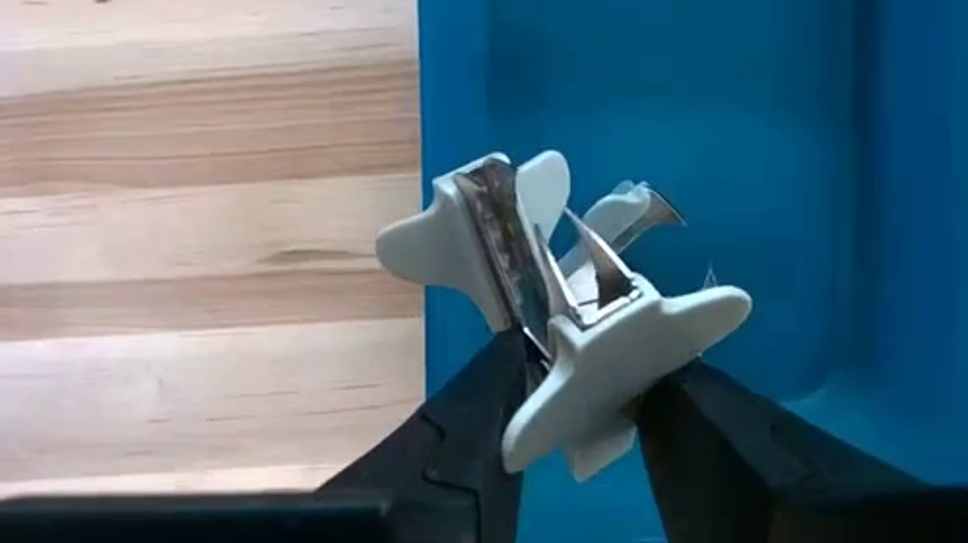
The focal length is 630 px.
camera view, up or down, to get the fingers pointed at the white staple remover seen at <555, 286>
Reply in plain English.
In my own camera frame, to point at the white staple remover seen at <555, 286> I have to go up.
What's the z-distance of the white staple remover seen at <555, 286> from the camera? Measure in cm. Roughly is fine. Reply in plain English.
From where the picture was taken, the white staple remover seen at <555, 286> is about 10 centimetres away.
